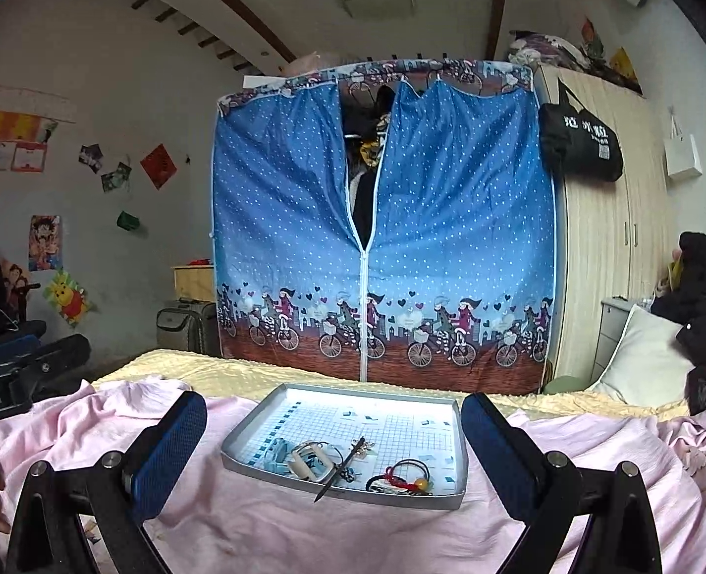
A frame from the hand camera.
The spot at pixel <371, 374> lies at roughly 1.22 m from the camera.
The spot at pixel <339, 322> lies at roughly 1.22 m from the camera.
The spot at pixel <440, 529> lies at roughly 0.26 m from the camera.
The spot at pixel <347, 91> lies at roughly 1.17 m from the camera.
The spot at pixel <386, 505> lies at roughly 0.31 m from the camera.
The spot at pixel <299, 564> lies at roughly 0.21 m from the camera.
